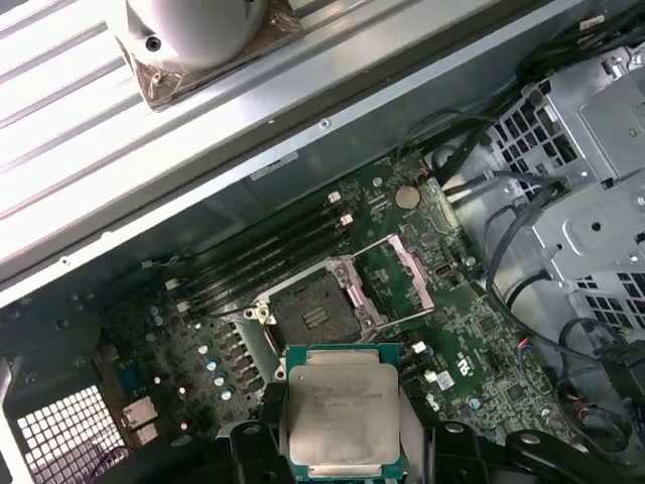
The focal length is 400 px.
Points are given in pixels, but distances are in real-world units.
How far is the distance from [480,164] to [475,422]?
217 mm

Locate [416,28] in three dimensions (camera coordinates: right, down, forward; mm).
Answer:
(90, -202, 368)

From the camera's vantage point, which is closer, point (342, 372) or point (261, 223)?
point (342, 372)

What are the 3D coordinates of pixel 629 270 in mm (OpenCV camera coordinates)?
(208, 16, 266)

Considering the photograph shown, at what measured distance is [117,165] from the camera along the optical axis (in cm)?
36.7

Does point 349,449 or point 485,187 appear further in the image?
point 485,187

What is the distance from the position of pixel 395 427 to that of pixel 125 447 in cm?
21.8

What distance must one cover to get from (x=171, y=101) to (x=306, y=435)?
327 millimetres

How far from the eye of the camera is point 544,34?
24.0 centimetres

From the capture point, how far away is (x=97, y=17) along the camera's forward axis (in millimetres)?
379

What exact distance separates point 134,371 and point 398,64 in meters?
0.298

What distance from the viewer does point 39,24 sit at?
1.249ft

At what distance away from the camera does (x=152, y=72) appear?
36.0cm

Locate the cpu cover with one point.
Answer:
[415,274]

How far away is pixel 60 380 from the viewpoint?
0.254 m

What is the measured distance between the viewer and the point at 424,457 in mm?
110

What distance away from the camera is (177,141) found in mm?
367
